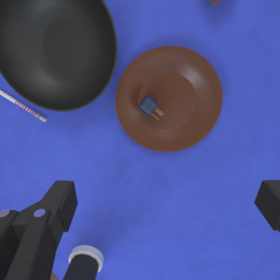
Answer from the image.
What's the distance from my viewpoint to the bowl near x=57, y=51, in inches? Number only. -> 13.2
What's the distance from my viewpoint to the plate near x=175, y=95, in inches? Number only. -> 13.6
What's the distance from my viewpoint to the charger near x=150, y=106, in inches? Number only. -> 12.8
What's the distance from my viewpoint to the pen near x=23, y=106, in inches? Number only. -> 14.8
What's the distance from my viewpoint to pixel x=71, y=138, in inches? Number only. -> 15.8
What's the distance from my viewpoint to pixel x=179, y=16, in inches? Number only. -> 12.0
